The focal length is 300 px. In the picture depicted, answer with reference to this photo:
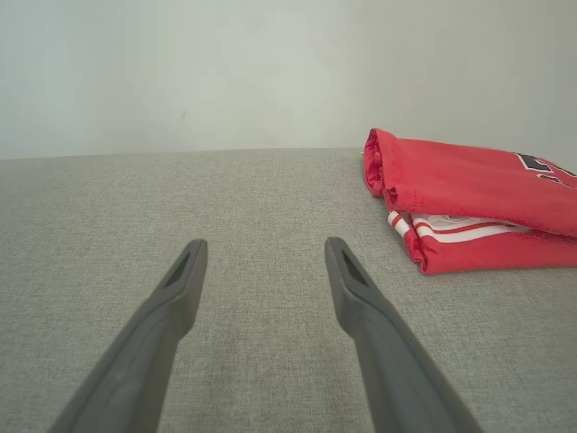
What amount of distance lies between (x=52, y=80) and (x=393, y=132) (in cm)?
56.9

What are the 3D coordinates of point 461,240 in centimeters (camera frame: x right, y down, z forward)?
(11.8, 1.6, 20.2)

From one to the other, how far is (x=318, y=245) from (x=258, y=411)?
116 millimetres

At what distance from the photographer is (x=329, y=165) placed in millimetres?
330

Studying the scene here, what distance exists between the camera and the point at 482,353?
0.151 metres

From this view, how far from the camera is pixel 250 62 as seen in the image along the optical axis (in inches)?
18.24

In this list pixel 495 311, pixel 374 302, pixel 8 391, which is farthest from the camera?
pixel 495 311

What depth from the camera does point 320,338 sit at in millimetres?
154

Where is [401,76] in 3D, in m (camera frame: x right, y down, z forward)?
(0.179, -0.222, 0.485)

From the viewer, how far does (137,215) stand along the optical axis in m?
0.236

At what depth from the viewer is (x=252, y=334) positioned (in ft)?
0.505

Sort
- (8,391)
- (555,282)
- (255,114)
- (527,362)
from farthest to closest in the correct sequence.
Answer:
(255,114)
(555,282)
(527,362)
(8,391)

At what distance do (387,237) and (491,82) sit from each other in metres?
0.441

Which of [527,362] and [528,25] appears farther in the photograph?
[528,25]

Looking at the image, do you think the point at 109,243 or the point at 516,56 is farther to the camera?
the point at 516,56

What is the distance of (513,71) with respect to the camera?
48.8cm

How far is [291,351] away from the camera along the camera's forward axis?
148 millimetres

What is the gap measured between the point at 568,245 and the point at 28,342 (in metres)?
0.346

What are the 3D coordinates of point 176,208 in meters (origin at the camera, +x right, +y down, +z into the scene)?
(-0.095, -0.007, 0.246)

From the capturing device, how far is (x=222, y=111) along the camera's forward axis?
1.639 feet

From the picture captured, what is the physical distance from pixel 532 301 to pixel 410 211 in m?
0.092

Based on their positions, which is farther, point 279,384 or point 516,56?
point 516,56

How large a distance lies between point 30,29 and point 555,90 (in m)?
0.836
